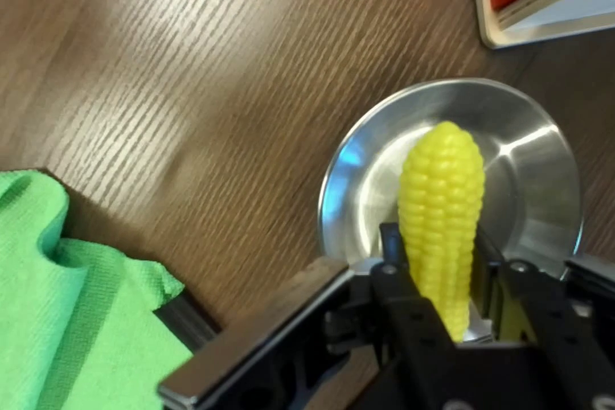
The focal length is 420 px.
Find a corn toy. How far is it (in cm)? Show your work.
Location: (442, 188)
Opposite edges: (399, 225), (476, 234)
Size in the image = sqrt((476 - 399)^2 + (234 - 225)^2) = 78 px
Physical size: about 2.9 cm
Distance from the camera = focal length * physical size / size in the image = 420 * 2.9 / 78 = 15.6 cm
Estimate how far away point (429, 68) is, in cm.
22.3
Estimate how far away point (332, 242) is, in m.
0.224
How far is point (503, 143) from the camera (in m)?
0.234
